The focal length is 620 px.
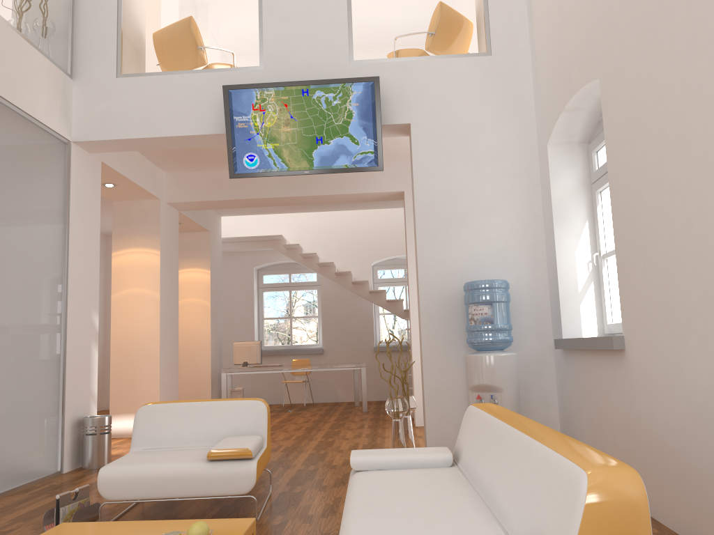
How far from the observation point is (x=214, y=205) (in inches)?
333

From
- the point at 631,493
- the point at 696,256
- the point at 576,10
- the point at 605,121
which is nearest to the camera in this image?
the point at 631,493

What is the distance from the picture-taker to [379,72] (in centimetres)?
569

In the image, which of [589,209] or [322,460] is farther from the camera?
[322,460]

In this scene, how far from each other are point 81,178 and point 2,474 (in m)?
2.74

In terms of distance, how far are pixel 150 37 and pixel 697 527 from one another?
5.75 m

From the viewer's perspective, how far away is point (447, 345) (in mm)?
5335

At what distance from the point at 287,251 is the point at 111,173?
191 inches

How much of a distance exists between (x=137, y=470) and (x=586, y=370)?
306cm

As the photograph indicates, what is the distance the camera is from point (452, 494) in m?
2.55

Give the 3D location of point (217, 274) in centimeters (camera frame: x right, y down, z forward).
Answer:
(-237, 11, 1055)

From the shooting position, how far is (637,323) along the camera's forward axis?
137 inches

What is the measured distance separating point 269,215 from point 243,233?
2.03 feet

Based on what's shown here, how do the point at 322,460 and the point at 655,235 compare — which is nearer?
the point at 655,235

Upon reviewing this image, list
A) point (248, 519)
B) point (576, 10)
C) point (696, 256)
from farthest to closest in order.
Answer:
point (576, 10), point (248, 519), point (696, 256)

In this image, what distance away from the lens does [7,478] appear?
4.62 meters

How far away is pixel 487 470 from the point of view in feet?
8.34

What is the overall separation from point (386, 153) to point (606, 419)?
460cm

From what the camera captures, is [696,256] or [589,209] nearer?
[696,256]

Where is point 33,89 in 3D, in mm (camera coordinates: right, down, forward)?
(-2700, -1488, 5166)

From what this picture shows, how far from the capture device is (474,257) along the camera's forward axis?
542 cm

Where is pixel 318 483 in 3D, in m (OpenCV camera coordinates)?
(-0.29, 1.60, 4.59)

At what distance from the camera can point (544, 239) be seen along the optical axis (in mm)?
5407
